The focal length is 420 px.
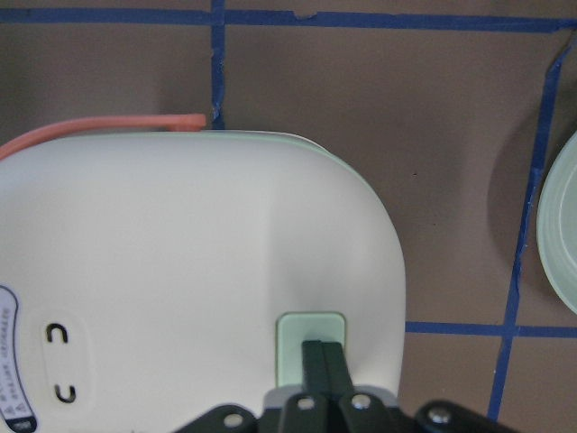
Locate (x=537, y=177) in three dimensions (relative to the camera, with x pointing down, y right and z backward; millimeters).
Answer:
(-28, 188, -320)

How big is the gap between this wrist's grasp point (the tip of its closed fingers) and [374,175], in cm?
19.3

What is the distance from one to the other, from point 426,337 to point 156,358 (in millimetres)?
260

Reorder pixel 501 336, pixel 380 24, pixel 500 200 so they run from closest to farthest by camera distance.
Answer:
pixel 380 24 → pixel 500 200 → pixel 501 336

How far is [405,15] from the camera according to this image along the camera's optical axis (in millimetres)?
296

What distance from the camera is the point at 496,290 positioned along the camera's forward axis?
0.343 meters

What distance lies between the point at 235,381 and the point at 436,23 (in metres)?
0.272

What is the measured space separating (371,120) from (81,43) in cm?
22.1

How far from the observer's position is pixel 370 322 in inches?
6.28

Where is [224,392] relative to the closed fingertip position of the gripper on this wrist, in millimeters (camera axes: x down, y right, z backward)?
(10, -38, -2)

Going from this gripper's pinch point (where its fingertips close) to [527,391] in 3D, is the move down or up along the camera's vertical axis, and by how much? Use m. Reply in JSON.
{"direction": "down", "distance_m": 0.096}

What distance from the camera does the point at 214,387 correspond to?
0.161 metres

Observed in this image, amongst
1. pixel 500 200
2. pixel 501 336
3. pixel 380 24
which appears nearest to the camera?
pixel 380 24

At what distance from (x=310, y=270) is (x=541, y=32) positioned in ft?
0.881

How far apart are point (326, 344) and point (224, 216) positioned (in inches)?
2.37

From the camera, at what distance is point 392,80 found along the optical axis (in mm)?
306

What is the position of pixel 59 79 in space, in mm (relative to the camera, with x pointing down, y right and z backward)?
(-100, -175, -309)

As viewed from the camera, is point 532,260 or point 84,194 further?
point 532,260

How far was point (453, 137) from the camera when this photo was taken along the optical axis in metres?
0.315

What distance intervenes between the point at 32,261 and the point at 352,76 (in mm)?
239

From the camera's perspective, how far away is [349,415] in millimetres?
108

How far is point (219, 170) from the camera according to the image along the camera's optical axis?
0.154m

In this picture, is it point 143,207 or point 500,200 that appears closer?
point 143,207

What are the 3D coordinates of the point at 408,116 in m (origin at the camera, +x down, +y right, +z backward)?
(-0.073, 0.086, -0.312)

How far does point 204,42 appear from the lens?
0.301 m

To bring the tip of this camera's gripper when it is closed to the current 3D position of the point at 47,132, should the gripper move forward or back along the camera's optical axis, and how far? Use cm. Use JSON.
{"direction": "forward", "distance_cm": 5.9}
